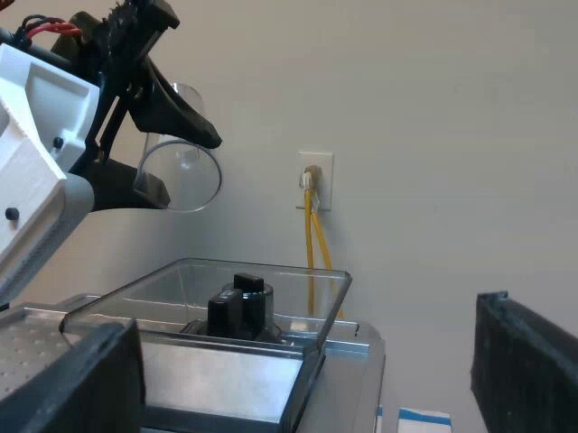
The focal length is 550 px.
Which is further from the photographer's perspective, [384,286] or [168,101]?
[384,286]

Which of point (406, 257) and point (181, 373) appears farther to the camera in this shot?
point (406, 257)

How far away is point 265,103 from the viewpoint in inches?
45.38

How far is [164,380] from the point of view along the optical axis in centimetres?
27.0

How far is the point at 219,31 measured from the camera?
1142 millimetres

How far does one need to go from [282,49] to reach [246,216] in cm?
35.8

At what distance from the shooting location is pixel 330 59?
1116 millimetres

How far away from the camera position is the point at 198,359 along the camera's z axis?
0.875 ft

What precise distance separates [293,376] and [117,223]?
1.08m

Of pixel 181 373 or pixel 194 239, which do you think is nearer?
pixel 181 373

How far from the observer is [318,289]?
0.40 meters

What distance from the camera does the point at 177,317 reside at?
0.37 m

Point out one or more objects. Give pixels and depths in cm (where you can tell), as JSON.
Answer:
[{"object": "silver metal espresso machine", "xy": [348, 361], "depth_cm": 39.9}, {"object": "smoky transparent bean hopper", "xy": [226, 275]}]

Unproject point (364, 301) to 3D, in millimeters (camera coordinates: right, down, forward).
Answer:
(144, 162, 1184)

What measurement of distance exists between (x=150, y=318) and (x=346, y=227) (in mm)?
852

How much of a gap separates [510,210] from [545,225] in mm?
71

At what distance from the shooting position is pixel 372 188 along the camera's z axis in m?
1.15

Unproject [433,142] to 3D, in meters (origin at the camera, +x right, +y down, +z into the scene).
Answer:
(0.273, -0.168, 1.113)
